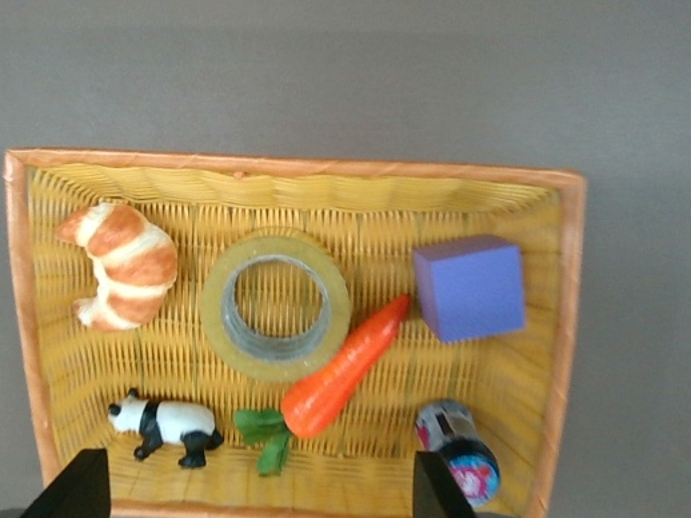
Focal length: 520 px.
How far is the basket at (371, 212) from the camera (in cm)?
37.5
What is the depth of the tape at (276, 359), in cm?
38.6
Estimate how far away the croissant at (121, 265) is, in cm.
38.9
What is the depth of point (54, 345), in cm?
40.3
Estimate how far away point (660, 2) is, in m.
0.372
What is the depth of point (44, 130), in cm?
40.7
